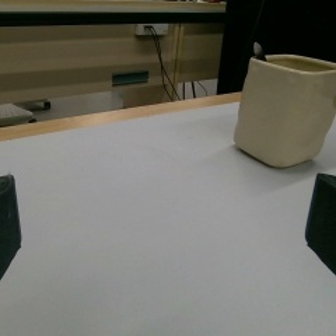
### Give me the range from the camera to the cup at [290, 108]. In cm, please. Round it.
30 cm

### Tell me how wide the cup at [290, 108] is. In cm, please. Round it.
10 cm

